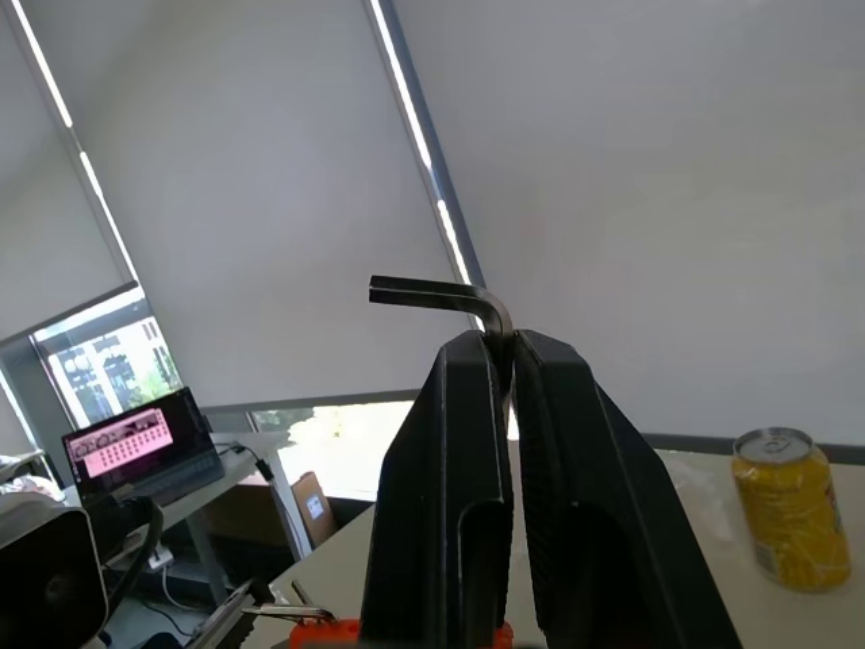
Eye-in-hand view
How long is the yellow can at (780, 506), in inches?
4.4 in
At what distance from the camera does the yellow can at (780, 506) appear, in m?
0.365 m
